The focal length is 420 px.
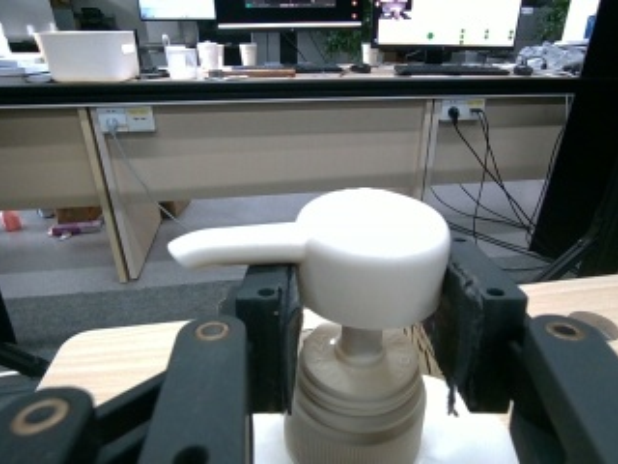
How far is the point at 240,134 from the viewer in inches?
56.74

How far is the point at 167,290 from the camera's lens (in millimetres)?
1557

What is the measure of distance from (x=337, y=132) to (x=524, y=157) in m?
0.770

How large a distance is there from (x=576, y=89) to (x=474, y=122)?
0.451 m

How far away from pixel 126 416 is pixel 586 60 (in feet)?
4.536

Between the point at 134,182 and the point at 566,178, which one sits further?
the point at 134,182

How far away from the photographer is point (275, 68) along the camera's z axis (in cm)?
164.9

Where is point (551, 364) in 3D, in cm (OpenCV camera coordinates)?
(3.6, 2.0, 6.0)

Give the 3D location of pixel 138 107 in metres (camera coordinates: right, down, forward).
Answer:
(-0.532, -0.390, 1.330)

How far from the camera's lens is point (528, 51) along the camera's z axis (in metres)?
1.701

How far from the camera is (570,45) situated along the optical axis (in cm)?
172.8

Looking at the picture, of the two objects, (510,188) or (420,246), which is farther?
(510,188)

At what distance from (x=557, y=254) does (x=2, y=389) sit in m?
1.760

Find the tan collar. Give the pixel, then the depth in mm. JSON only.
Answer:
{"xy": [356, 401], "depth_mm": 92}

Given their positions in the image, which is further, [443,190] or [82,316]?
[443,190]

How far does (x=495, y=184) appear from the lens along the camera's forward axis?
172.7 cm

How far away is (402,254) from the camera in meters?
0.082

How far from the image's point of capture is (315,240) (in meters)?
0.087
